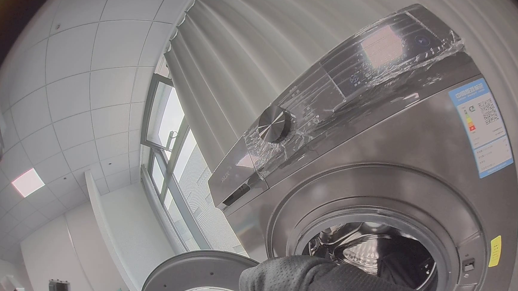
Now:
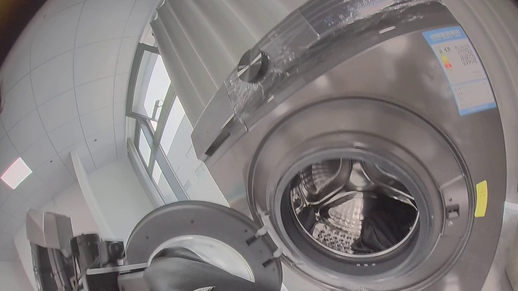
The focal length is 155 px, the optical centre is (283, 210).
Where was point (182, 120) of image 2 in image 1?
[194, 149]
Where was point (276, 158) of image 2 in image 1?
[297, 215]
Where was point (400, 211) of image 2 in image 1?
[414, 250]
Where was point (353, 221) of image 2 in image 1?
[368, 260]
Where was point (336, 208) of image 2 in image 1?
[351, 248]
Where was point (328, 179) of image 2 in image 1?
[342, 221]
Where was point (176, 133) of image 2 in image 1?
[188, 161]
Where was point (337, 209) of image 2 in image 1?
[352, 250]
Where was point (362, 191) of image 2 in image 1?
[376, 233]
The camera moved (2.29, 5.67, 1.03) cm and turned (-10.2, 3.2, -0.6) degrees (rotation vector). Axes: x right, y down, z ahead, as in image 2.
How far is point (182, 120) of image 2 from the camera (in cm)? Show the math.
In image 1: (194, 149)
Lens distortion: too large to triangulate
Depth by eye ≈ 150.6 cm
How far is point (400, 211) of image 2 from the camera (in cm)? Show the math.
In image 1: (414, 250)
Lens distortion: too large to triangulate
Depth by eye ≈ 45.6 cm
